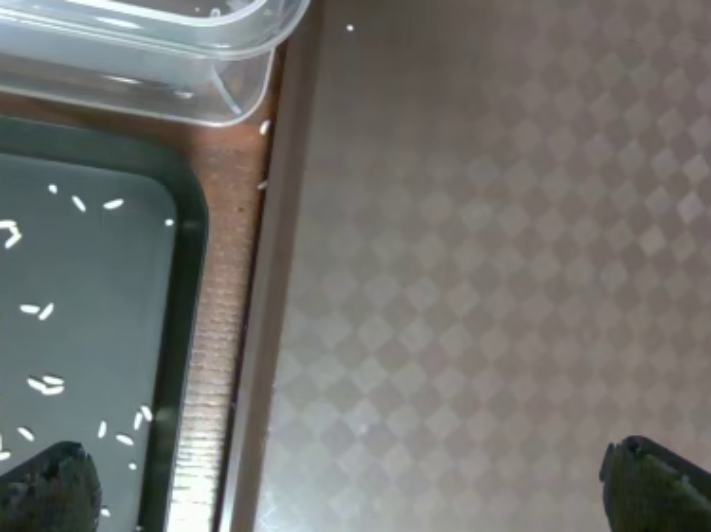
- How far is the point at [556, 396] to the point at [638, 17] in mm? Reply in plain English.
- The distance separating the point at [556, 396] and the point at [638, 17] is roughly 173 millimeters.
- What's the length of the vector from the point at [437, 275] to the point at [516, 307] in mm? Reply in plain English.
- Between the point at [437, 275] and the point at [516, 307], the distance is 40 millimeters.
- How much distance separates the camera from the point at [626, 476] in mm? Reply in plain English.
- The depth of the point at [626, 476] is 89 millimeters.
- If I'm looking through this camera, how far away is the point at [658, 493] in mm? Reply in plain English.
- The estimated depth of the point at [658, 493] from the camera is 79 millimeters.
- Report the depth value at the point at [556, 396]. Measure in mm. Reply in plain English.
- Relative to the camera, the point at [556, 396] sits at a depth of 277 millimeters.
